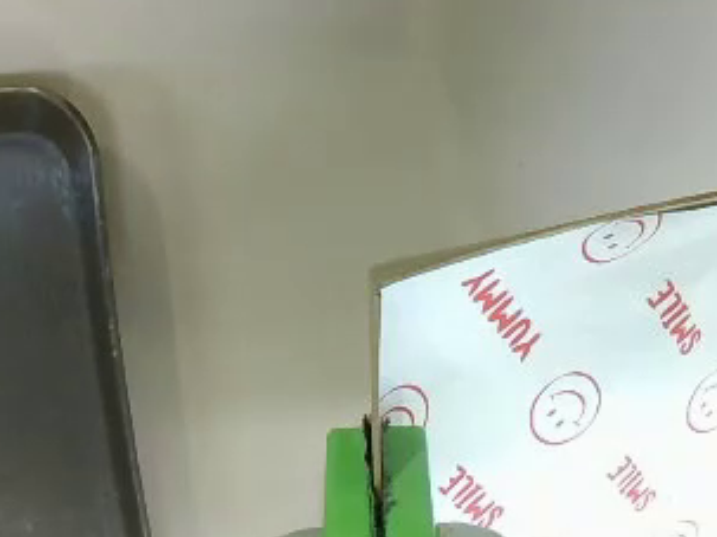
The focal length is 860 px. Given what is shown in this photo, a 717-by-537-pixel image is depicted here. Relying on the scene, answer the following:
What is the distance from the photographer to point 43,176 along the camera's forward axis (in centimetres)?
33.9

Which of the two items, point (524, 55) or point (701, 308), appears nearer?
point (701, 308)

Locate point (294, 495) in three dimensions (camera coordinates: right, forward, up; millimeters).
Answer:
(-29, 387, -105)

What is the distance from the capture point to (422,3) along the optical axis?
0.33 meters

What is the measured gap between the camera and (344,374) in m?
0.37

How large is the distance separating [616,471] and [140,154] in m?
0.24

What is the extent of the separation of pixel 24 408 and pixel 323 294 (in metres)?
0.15

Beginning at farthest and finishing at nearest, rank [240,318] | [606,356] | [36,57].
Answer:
[240,318] > [36,57] > [606,356]

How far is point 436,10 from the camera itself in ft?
1.10

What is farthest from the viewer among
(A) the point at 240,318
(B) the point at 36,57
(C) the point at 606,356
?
(A) the point at 240,318

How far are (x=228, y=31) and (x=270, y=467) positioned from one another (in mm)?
192

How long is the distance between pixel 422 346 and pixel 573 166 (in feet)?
0.73

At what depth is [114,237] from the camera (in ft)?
1.15

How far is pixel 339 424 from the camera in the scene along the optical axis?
37.7cm

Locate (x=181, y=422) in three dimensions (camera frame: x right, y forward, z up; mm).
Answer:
(-79, 374, -69)

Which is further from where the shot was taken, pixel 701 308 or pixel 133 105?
pixel 133 105

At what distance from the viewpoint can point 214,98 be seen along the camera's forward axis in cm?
33.8

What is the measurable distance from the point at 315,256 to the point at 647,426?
0.20 meters

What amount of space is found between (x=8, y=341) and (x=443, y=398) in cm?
26.0

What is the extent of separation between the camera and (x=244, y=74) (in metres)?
0.34

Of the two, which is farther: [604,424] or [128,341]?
[128,341]

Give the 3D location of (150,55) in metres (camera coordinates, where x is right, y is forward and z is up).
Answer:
(-0.084, 0.332, 0.085)

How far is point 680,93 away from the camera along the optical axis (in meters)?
0.35
